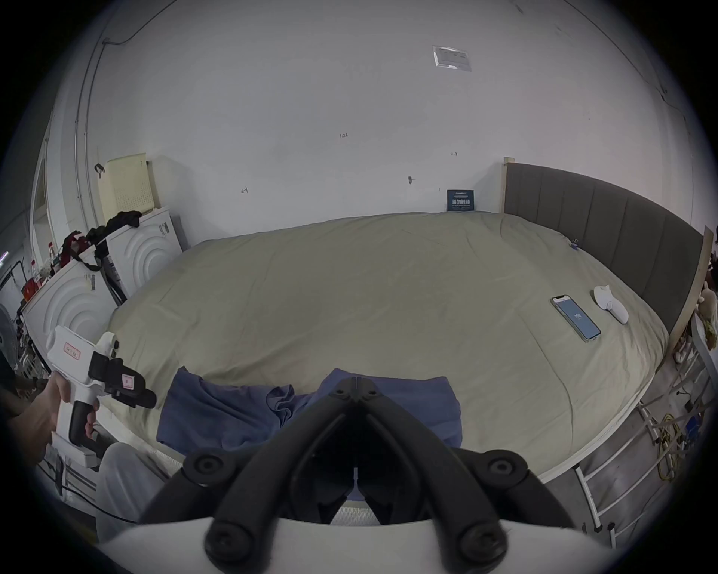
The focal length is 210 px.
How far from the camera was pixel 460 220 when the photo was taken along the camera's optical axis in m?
0.881

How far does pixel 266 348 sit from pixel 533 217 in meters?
1.174

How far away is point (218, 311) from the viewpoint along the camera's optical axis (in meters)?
0.465

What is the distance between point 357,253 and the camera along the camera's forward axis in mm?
655

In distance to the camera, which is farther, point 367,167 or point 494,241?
point 367,167

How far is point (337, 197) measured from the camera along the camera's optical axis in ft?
3.670

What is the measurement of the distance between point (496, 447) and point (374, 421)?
0.237 m

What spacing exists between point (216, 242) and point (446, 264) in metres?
1.208

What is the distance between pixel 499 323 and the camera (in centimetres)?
34.2

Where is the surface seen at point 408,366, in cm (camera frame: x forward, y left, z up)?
(30.0, -7.5, -11.8)

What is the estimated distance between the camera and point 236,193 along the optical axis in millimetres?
1088

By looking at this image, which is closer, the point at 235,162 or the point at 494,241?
the point at 494,241

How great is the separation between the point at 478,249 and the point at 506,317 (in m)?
0.313

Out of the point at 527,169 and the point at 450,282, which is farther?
the point at 527,169

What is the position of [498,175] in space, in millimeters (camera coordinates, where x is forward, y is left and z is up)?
(998, -850, 684)

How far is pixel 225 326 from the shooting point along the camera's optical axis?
41.3 cm

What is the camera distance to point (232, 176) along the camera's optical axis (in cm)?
103.0

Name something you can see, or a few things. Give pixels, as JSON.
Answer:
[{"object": "shirt", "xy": [221, 411]}, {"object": "grey headboard", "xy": [602, 217]}, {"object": "phone", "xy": [574, 317]}]
